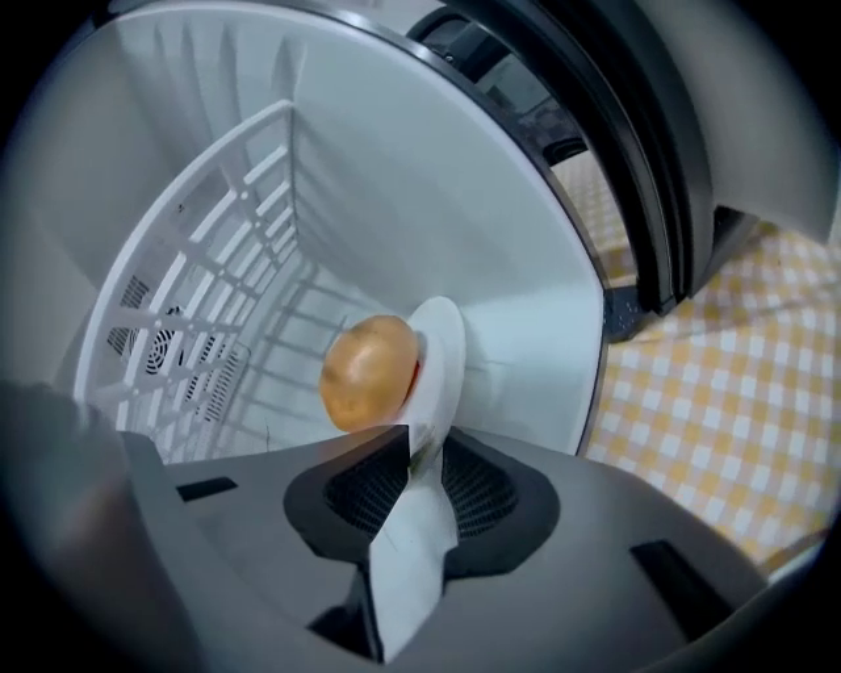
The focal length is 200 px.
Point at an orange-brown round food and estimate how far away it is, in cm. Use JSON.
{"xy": [369, 366], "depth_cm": 13.0}
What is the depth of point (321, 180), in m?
0.090
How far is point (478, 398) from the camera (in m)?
0.118
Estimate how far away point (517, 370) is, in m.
0.108
